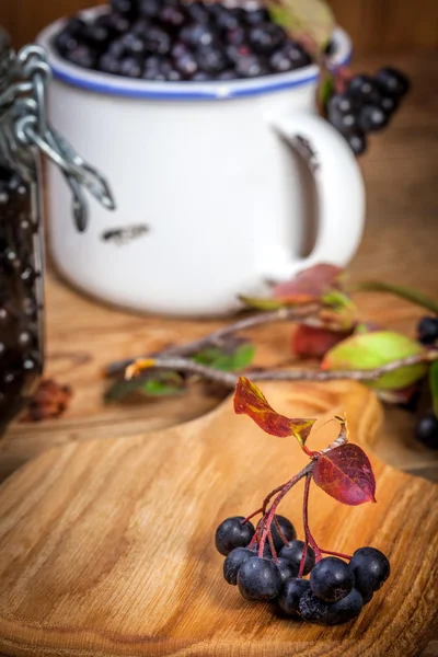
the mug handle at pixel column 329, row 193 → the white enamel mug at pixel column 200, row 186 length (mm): 40
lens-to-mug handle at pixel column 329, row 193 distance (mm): 487
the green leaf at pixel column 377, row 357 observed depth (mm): 457
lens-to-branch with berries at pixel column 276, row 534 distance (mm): 378
